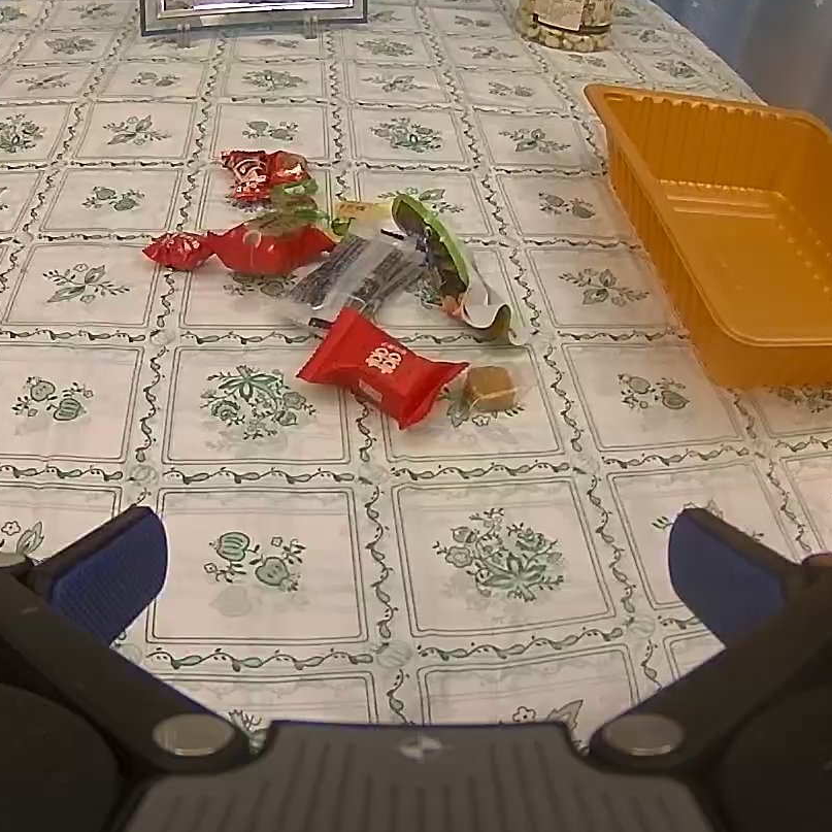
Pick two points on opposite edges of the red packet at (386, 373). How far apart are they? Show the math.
Physical span ≈ 6.1 cm
Opposite edges: (321, 341), (436, 398)
Span in the image = √((436 − 321)² + (398 − 341)²) = 128 px
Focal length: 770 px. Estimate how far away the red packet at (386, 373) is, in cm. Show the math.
Depth = focal length × physical span / span in the image = 770 × 6.1 / 128 = 36.7 cm
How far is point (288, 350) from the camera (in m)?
0.386
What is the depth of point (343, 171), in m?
0.518
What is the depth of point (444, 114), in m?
0.592
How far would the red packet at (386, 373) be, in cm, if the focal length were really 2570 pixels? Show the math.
Depth = focal length × physical span / span in the image = 2570 × 6.1 / 128 = 122.5 cm
